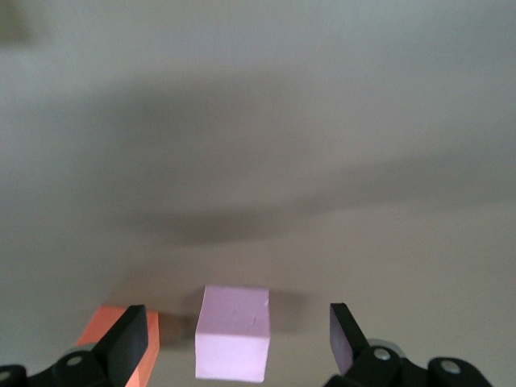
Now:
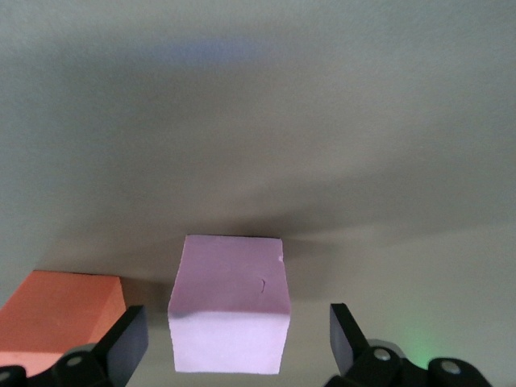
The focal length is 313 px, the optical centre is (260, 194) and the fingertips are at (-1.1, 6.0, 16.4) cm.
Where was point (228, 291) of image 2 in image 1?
[231, 323]
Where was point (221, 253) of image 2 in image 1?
[228, 298]
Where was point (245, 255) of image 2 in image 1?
[244, 299]
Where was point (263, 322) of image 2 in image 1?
[252, 344]
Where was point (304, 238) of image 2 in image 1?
[284, 288]
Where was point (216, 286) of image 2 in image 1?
[224, 319]
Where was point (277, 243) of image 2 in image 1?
[265, 292]
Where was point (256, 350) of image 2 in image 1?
[248, 363]
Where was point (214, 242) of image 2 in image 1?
[224, 290]
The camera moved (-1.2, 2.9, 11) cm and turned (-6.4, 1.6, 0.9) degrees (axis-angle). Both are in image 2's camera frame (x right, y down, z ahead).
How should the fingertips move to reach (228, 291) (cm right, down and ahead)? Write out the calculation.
Same point in image 1: (231, 323)
Lens distortion: small
Without the rotation = (231, 323) rotated by (6.4, -1.6, -0.9) degrees = (225, 285)
Disparity in y = 285 - 291 = -6 px, too small to triangulate
Depth by eye ≈ 16.2 cm
Right of the camera = (x - centre x) · depth / focal length = (228 - 260) · 16.2 / 313 = -1.7 cm
Down from the camera = (y - centre y) · depth / focal length = (291 - 194) · 16.2 / 313 = 5.0 cm
Offset = (right, down, depth) - fingertips = (-1.7, 5.0, 16.2) - (-1.1, 6.0, 16.4) = (-0.6, -1.0, -0.2) cm
Would closing now pinch that exact spot? yes
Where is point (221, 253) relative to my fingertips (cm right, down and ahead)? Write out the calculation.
Same point in image 1: (228, 298)
Lens distortion: small
Without the rotation = (228, 298) rotated by (6.4, -1.6, -0.9) degrees = (222, 261)
Disparity in y = 261 - 253 = 8 px, too small to triangulate
Depth by eye ≈ 18.7 cm
Right of the camera = (x - centre x) · depth / focal length = (221 - 260) · 18.7 / 313 = -2.3 cm
Down from the camera = (y - centre y) · depth / focal length = (253 - 194) · 18.7 / 313 = 3.5 cm
Offset = (right, down, depth) - fingertips = (-2.3, 3.5, 18.7) - (-1.1, 6.0, 16.4) = (-1.2, -2.5, 2.3) cm
Would closing now pinch that exact spot? no
